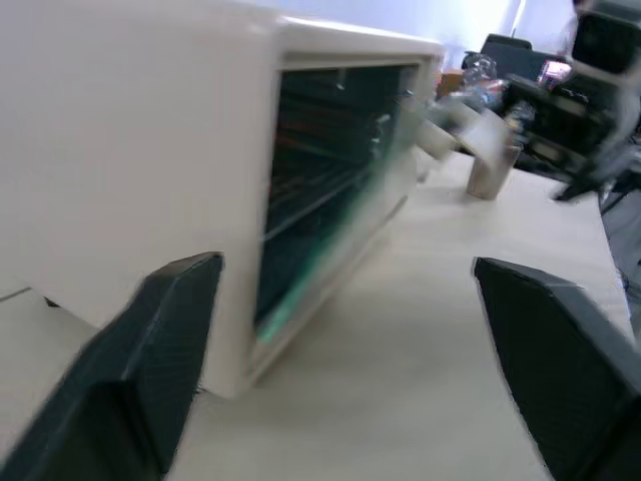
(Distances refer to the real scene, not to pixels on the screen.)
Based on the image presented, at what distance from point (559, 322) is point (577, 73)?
0.291 metres

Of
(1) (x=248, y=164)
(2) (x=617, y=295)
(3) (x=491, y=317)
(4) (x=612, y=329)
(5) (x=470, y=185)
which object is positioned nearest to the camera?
(4) (x=612, y=329)

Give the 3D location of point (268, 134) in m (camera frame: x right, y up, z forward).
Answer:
(-0.016, 0.034, 0.125)

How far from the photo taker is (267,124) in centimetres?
12.1

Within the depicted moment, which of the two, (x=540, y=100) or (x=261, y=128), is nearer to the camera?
(x=261, y=128)

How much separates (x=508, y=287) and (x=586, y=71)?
0.905 feet

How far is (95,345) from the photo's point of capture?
61mm

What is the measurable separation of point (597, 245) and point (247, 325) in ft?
1.635

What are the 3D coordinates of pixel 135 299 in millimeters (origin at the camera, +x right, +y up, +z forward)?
(-33, -10, 69)

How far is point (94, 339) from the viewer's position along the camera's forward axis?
0.063 metres

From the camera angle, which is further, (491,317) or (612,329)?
(491,317)

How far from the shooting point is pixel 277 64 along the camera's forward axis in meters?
0.118

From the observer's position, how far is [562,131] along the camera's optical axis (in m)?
0.294

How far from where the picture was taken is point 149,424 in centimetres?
6.2

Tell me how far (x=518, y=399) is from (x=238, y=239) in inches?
3.84

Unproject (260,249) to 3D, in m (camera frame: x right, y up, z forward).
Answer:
(-0.022, -0.003, 0.144)

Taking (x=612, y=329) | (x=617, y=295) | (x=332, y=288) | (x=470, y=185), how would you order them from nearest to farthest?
(x=612, y=329)
(x=332, y=288)
(x=617, y=295)
(x=470, y=185)

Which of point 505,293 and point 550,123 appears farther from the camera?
point 550,123

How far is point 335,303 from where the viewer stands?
32.6cm

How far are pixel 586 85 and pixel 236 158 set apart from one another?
27.9 cm

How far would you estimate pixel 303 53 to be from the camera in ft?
0.422

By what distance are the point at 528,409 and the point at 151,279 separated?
0.253 feet

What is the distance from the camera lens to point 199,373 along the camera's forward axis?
0.085 m
